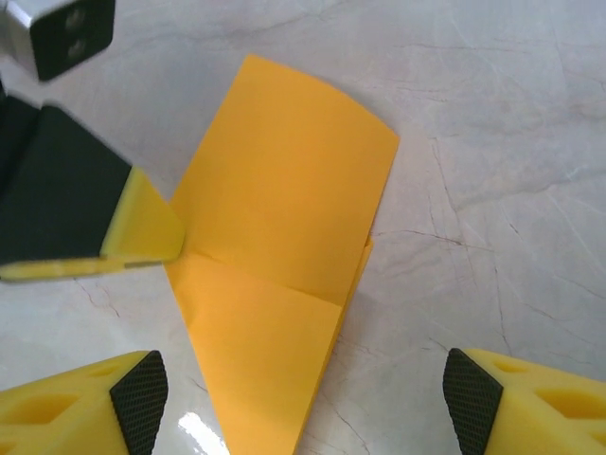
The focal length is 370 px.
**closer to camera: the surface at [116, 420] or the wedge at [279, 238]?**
The surface at [116, 420]

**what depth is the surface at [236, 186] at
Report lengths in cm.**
17 cm

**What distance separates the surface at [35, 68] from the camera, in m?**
0.15 m

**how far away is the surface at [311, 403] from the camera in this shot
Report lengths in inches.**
6 in

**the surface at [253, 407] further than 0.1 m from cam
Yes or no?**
Yes

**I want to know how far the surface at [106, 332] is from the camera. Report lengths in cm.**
22 cm

